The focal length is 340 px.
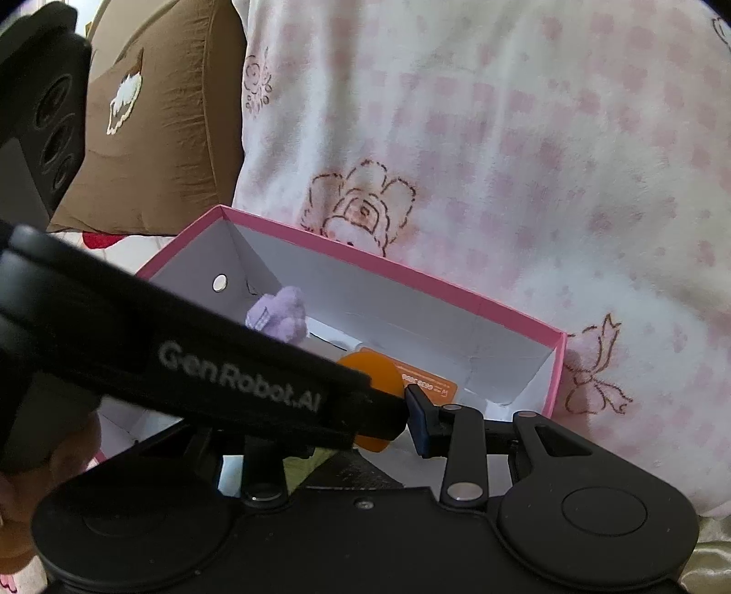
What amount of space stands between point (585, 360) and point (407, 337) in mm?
127

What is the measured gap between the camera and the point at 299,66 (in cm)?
21.7

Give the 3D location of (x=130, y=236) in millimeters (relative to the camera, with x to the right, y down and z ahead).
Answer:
(-350, -121, 414)

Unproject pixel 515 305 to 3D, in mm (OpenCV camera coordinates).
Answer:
(99, -8, 207)

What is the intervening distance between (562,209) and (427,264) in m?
0.103

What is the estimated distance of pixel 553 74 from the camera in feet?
0.445

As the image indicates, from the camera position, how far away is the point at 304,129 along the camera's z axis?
25.0 centimetres

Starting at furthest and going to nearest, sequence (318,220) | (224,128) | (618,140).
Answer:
1. (224,128)
2. (318,220)
3. (618,140)

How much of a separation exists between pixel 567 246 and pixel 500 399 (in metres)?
0.125

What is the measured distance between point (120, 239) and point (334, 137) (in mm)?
391

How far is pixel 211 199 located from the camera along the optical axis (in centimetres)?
35.6

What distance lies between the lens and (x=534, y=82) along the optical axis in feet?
0.476

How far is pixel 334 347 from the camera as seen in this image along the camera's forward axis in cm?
29.4

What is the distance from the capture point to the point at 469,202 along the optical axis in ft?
0.682

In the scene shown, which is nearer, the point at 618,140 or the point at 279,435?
the point at 279,435

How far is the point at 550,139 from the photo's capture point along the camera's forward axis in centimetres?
15.7

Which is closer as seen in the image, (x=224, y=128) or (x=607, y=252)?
(x=607, y=252)

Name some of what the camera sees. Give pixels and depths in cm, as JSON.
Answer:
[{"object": "box", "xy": [389, 297], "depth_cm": 22.8}, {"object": "brown cushion", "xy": [160, 137], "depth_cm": 31.6}]
